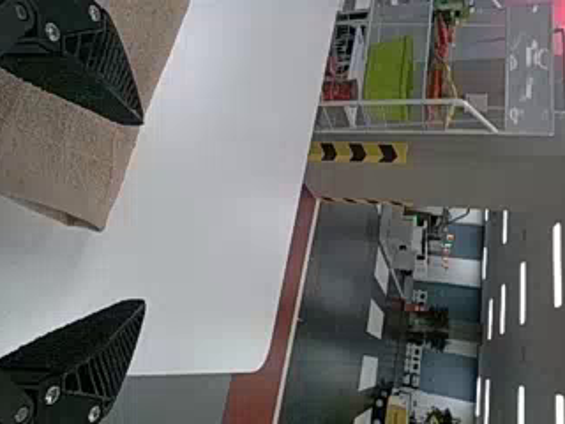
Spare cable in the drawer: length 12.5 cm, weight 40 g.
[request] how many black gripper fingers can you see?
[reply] Two fingers
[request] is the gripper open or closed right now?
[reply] The gripper is open, with a wide gap between its two fingers.
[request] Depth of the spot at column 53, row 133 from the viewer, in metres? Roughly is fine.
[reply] I'd estimate 0.2 m.
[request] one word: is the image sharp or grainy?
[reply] Grainy
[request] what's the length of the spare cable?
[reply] The spare cable is 12.5 cm long.
